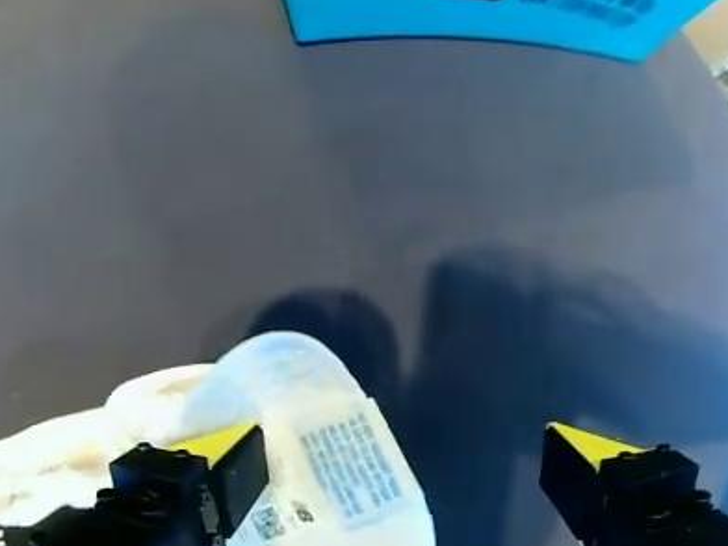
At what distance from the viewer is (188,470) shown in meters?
0.070

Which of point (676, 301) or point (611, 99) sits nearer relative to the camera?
point (676, 301)

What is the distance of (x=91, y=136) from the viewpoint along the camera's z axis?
176mm

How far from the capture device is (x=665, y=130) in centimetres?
28.9

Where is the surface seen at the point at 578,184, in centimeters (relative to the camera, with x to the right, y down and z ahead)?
(14.7, -6.3, 23.7)

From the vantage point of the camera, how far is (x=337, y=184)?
0.651ft

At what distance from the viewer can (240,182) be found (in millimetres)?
188

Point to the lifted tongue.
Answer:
(333, 472)

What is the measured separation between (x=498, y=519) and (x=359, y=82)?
26.5 cm

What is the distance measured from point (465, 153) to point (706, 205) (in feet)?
0.968

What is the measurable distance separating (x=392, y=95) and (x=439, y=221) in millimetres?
84

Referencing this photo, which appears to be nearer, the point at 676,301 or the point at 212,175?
the point at 212,175

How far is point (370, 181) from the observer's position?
0.203 meters

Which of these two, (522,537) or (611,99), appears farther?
(611,99)

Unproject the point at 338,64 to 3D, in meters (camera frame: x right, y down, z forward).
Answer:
(-0.018, -0.128, 0.217)

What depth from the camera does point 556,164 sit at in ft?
0.774

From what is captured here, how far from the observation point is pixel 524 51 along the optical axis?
0.259 meters

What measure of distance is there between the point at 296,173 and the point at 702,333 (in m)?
0.344

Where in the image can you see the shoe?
(64, 481)
